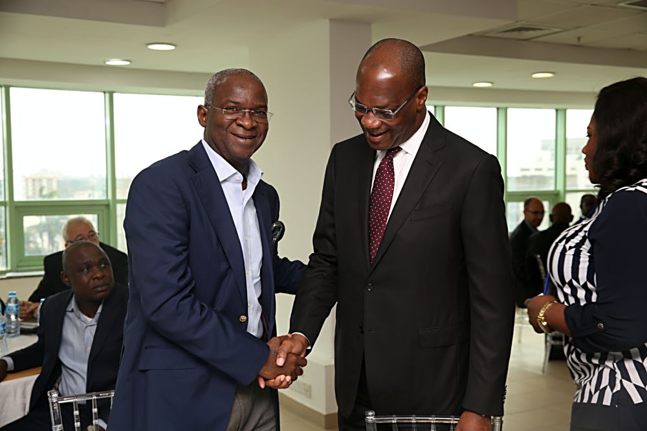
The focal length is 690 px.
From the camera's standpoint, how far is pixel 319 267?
2.20 m

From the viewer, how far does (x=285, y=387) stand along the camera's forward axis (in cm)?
204

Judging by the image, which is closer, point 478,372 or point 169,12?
point 478,372

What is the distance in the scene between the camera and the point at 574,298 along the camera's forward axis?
2.05m

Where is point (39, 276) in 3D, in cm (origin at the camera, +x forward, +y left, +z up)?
(658, 272, -58)

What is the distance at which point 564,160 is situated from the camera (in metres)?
10.3

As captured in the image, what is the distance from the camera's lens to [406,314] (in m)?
1.94

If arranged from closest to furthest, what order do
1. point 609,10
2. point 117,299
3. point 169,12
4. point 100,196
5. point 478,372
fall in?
1. point 478,372
2. point 117,299
3. point 169,12
4. point 609,10
5. point 100,196

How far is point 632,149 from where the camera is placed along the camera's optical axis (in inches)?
76.2

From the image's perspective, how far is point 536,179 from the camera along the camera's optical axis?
33.2 feet

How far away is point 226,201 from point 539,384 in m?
4.45

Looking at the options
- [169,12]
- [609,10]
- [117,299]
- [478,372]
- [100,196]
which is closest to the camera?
[478,372]

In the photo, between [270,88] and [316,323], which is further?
[270,88]

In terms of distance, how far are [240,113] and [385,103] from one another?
44cm

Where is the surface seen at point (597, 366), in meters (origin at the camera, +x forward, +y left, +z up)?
(2.01, -0.80, -0.44)

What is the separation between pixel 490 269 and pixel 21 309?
3.29 m

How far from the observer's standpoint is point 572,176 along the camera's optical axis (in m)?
10.4

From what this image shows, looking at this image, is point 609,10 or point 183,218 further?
point 609,10

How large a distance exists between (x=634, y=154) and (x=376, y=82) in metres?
0.75

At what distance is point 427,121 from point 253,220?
61cm

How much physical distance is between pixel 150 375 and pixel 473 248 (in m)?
0.96

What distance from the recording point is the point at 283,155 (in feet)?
16.1

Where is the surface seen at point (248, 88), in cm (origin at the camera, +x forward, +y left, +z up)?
(202, 22, 37)
